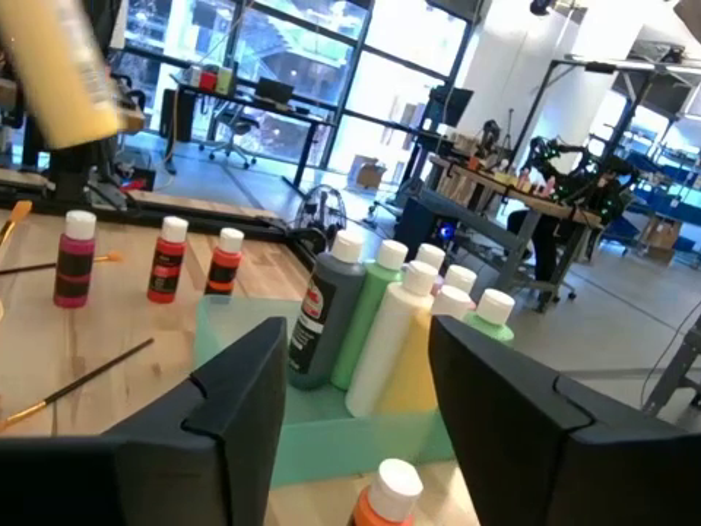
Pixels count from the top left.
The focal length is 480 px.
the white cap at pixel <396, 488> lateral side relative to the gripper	right
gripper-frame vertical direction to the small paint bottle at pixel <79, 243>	down
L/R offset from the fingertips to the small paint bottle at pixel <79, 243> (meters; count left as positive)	+0.256
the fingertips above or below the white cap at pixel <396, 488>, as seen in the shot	above
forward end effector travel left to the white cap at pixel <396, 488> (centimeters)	10.3
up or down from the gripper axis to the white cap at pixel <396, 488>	down
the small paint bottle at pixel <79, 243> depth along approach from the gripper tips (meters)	0.350
